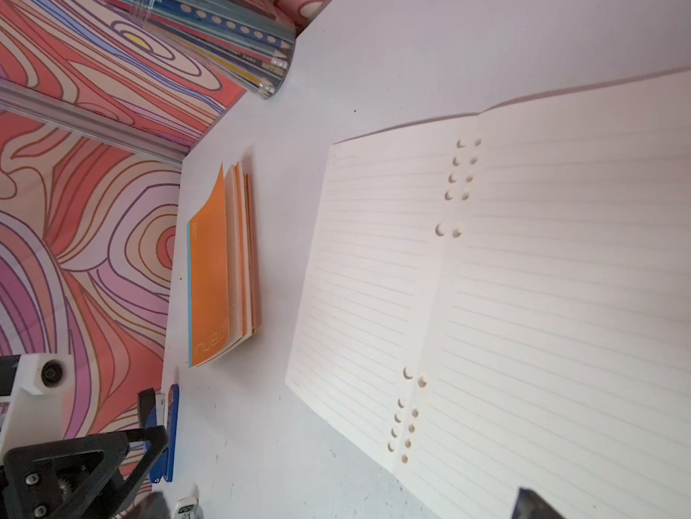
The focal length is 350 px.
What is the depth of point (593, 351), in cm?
15.1
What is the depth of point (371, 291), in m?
0.262
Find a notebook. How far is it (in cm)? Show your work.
Pixel: (224, 311)
Edges: (221, 167), (225, 352)
Span in pixels = sqrt((225 - 221)^2 + (352 - 167)^2) = 185 px
Physical span ≈ 23.2 cm
Distance = focal length * physical span / span in pixels = 350 * 23.2 / 185 = 43.9 cm
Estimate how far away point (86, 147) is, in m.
0.700
